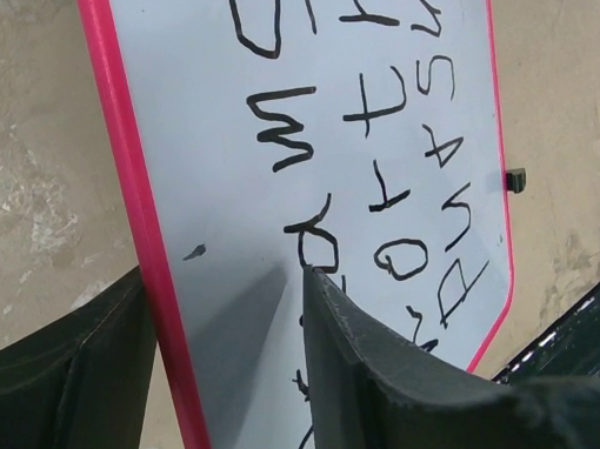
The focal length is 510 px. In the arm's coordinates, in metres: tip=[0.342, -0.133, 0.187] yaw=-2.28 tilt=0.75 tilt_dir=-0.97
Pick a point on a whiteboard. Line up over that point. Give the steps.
Whiteboard: pixel (288, 24)
Where the gripper would land: (230, 276)
Offset right in the image ~ 0.024 m
Offset up in the image ~ 0.077 m
Image right, in the arm's axes = (cos(yaw), sin(yaw)) = (cos(-2.28), sin(-2.28)) = (-0.651, -0.759)
Image up, in the arm's axes = (-sin(yaw), cos(yaw)) = (0.759, -0.651)
Move = offset right * image right + offset up * image up = 0.024 * (-0.651, -0.759) + 0.077 * (0.759, -0.651) = (0.043, -0.068) m
Target = tip + move = (0.342, -0.133) + (0.043, -0.068) = (0.385, -0.201) m
Length of the move = sqrt(0.043**2 + (-0.068)**2) = 0.080 m
Already lined up (within 0.02 m)? 0.080 >= 0.02, so no
